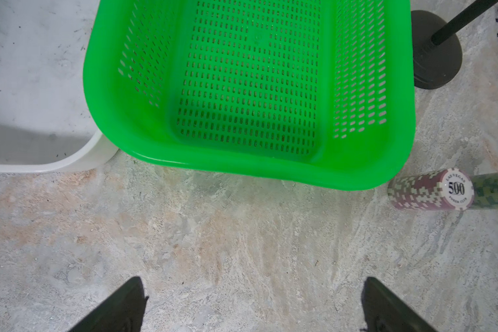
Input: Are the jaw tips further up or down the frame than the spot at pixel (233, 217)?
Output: down
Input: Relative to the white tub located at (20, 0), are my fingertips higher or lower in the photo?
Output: lower
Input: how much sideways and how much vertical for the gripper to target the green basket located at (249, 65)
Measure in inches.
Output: left: 0.1 in and up: 2.5 in
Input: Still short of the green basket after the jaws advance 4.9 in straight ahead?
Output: yes
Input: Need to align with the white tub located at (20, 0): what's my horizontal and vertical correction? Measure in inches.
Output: left: 10.3 in and up: 5.0 in
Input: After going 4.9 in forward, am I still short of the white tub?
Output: yes
